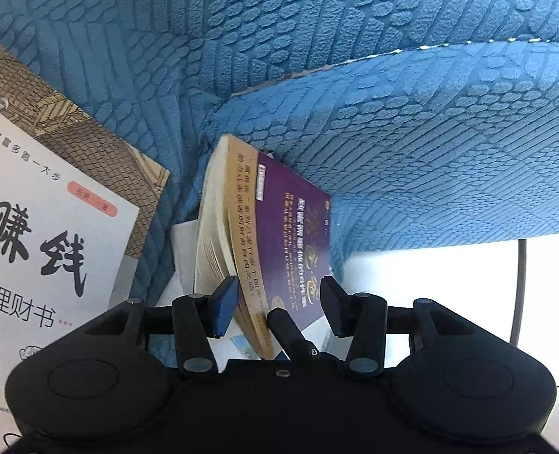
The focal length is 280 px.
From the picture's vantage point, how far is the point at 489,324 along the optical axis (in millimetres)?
393

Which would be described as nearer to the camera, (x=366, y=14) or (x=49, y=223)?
(x=49, y=223)

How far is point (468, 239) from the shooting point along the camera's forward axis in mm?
363

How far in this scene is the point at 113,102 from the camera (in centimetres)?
12.1

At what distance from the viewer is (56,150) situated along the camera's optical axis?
0.314ft

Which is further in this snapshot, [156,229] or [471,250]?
[471,250]

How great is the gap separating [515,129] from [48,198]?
27.0 cm

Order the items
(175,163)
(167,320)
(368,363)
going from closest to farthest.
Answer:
(368,363) → (167,320) → (175,163)

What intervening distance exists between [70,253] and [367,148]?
202 millimetres

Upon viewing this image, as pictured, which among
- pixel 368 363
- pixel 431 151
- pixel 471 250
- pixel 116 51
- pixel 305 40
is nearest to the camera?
pixel 368 363

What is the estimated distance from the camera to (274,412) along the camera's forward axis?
4.8 cm

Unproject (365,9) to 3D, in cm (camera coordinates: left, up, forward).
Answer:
(-4.6, 11.6, 11.4)

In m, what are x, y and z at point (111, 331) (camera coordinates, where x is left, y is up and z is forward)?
(0.055, -0.034, 0.077)

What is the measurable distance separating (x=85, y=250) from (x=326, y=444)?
12.8cm

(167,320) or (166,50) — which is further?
(166,50)

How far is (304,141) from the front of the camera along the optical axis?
20.1 centimetres

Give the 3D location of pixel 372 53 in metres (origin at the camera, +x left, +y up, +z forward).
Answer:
(-0.055, 0.101, 0.137)

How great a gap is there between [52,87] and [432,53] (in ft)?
0.65

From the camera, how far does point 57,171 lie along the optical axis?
0.305 feet

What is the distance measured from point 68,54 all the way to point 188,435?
0.16m

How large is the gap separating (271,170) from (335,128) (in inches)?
2.28

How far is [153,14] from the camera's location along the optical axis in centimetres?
11.9

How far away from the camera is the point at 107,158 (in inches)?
4.76
